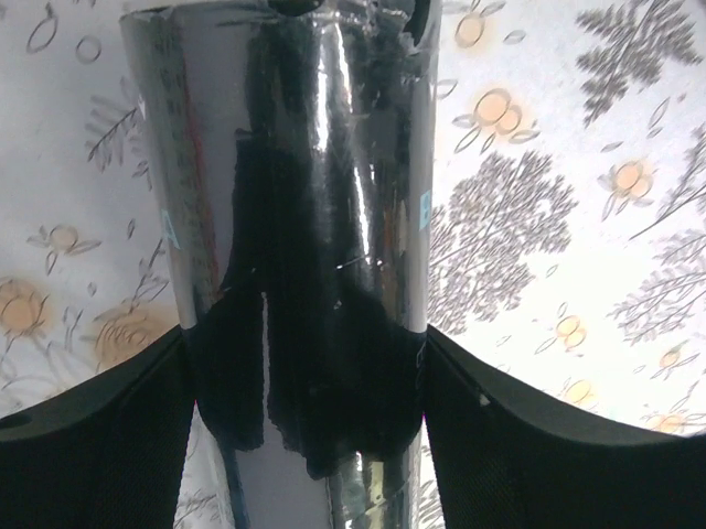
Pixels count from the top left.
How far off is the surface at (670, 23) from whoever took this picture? 6.1 inches
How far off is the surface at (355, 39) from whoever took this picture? 3.3 inches
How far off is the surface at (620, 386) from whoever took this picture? 8.6 inches
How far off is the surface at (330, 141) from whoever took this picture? 3.5 inches
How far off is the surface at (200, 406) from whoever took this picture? 4.8 inches
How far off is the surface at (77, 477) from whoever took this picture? 2.7 inches
